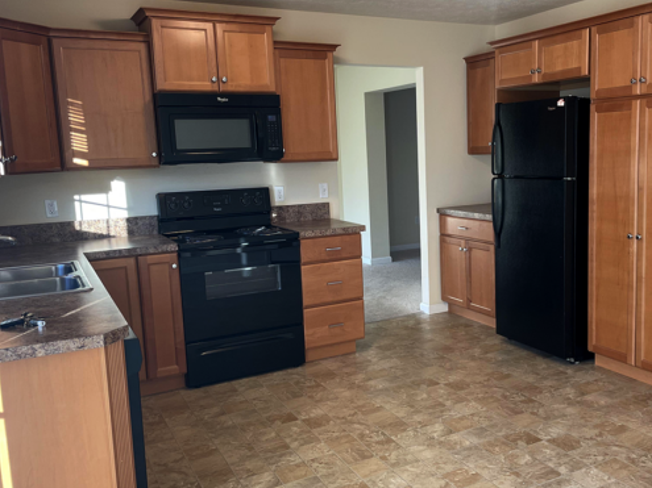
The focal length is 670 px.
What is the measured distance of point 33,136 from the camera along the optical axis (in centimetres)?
377

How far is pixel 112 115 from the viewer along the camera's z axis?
399 cm

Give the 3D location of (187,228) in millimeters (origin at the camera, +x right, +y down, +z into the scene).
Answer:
(-867, -100, 4410)

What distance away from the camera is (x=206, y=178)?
4513 mm

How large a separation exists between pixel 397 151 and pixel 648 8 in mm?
5125

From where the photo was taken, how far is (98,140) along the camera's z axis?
13.0 ft

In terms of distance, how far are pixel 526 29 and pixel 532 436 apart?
3.22m

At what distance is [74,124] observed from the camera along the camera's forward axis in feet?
12.8

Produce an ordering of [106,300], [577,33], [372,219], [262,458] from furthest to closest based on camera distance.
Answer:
[372,219]
[577,33]
[262,458]
[106,300]

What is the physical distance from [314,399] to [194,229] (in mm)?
1414

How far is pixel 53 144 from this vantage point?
12.6 ft

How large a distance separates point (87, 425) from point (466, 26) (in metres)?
4.25

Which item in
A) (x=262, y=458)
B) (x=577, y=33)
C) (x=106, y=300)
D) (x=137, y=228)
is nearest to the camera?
(x=106, y=300)

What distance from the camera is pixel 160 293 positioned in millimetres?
3874

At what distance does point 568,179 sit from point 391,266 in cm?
401

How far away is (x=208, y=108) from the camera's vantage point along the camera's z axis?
406 centimetres

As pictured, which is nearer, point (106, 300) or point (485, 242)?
point (106, 300)

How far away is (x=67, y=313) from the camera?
2.25m

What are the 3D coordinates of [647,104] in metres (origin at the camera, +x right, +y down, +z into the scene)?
(1.63, -0.71, 3.26)

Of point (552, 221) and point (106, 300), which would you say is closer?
point (106, 300)

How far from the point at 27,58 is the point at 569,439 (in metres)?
3.30

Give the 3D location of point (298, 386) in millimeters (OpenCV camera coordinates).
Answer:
(-155, 817, 3911)

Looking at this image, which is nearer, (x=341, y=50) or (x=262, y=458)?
(x=262, y=458)
